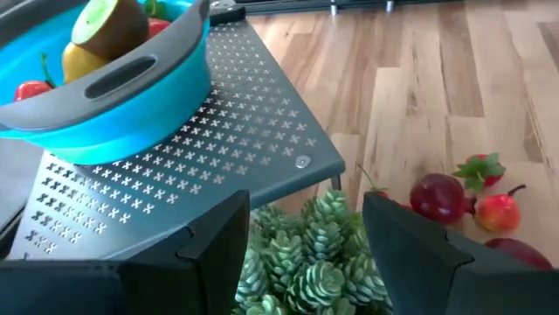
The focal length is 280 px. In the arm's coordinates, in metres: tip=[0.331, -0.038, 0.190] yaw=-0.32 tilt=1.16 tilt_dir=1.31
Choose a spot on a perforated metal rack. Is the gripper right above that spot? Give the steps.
Perforated metal rack: pixel (253, 145)
Spot straight below the gripper: (314, 258)
Error right in the image ≈ -0.036 m
Error up in the image ≈ 0.085 m
Image right, in the arm's axes = (cos(yaw), sin(yaw)) = (cos(-0.32), sin(-0.32)) = (0.949, -0.315)
Image up, in the arm's axes = (-sin(yaw), cos(yaw)) = (0.315, 0.949)
Move = error right × image right + error up × image up = -0.036 × (0.949, -0.315) + 0.085 × (0.315, 0.949) = (-0.007, 0.092) m
Target = tip + move = (0.331, -0.038) + (-0.007, 0.092) = (0.324, 0.054) m
Length of the move = √((-0.007)² + 0.092²) = 0.092 m
Lined up (within 0.02 m)? 0.092 ≥ 0.02, so no
